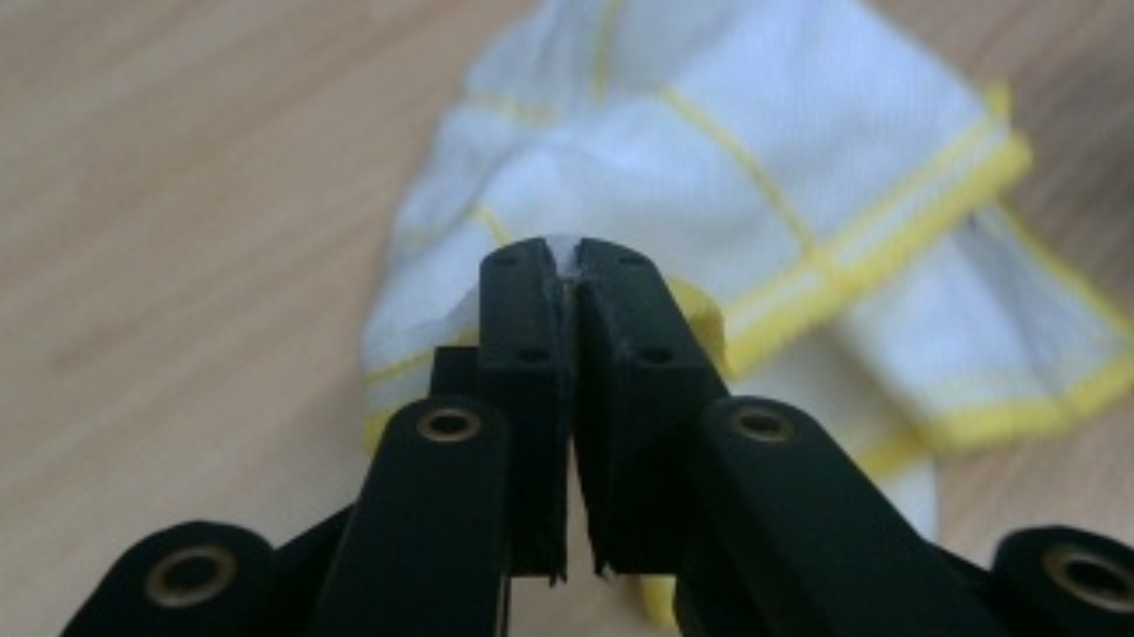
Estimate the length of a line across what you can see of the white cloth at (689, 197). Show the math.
Real span ~ 16.5 cm
Edges: (428, 153), (1063, 260)
Span in the image = sqrt((1063 - 428)**2 + (260 - 153)**2) = 644 px
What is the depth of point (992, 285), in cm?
16.9
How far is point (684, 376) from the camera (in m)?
0.073
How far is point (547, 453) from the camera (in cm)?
7.6
